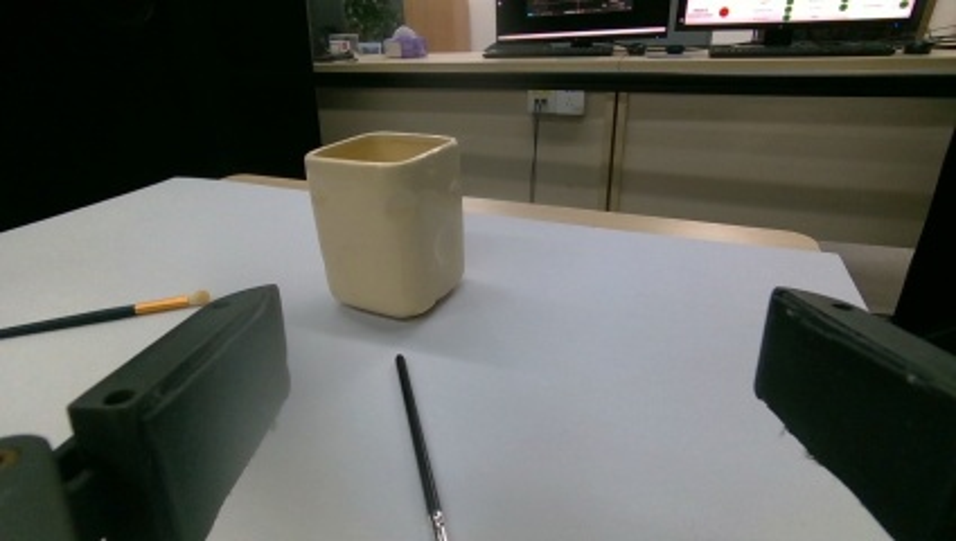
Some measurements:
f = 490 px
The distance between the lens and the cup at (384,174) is 28 cm.
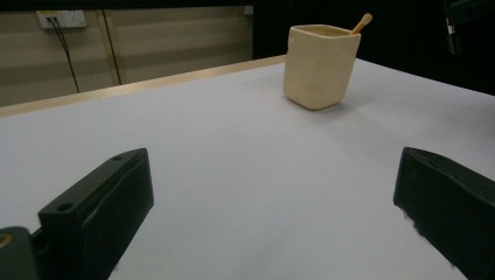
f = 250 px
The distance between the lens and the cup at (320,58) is 34 cm.
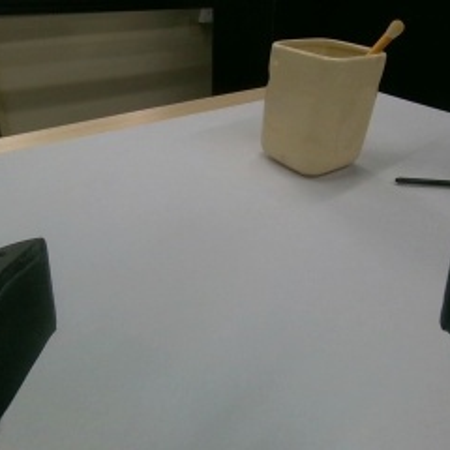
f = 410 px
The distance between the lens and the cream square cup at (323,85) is 34 cm.
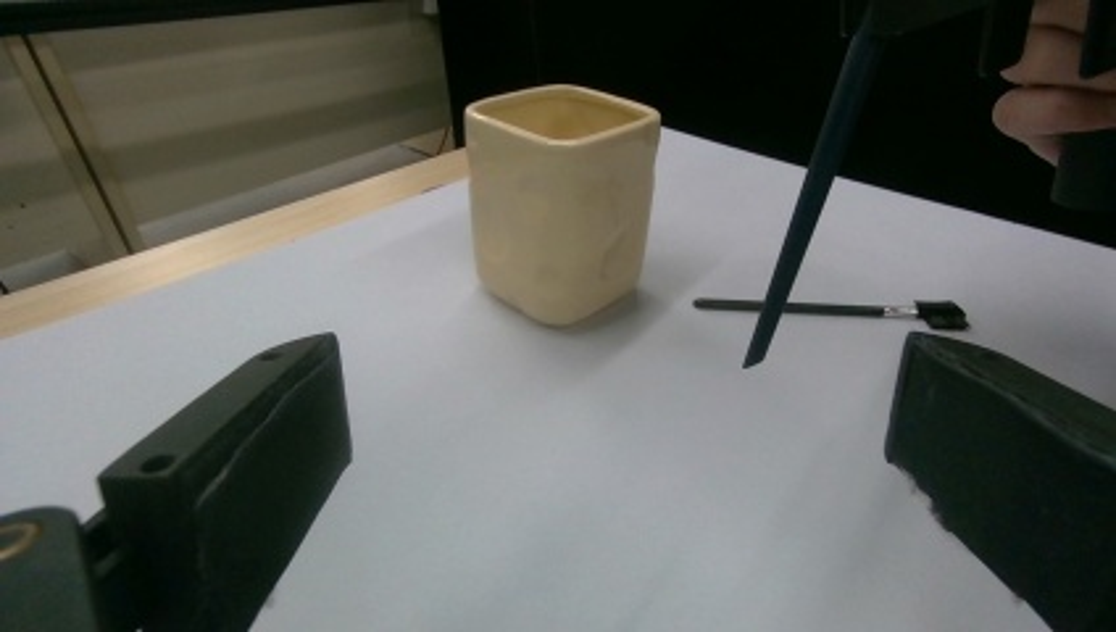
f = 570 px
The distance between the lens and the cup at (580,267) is 30 cm.
